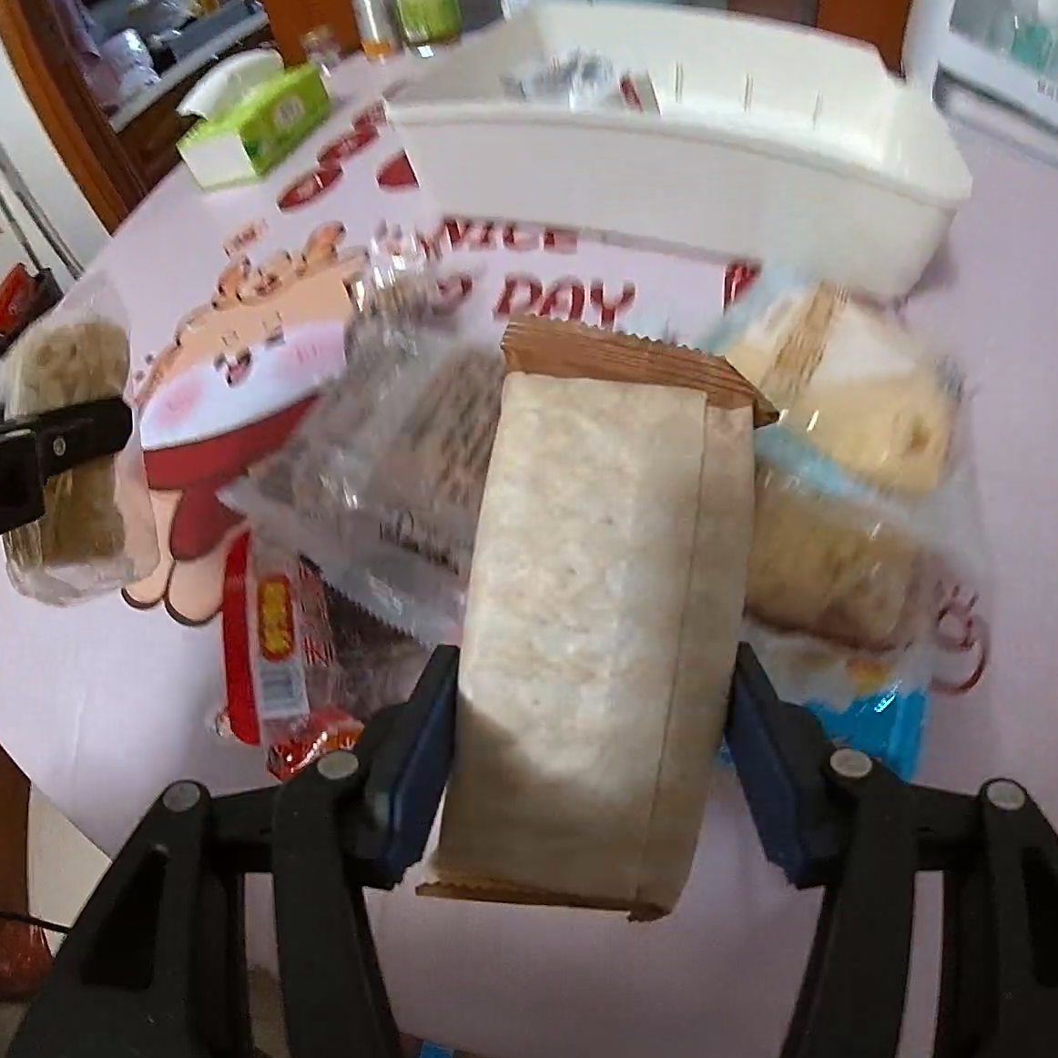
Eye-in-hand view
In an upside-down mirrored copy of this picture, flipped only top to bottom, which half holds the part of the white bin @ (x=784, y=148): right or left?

Right.

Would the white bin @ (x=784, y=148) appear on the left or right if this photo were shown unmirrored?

Right.

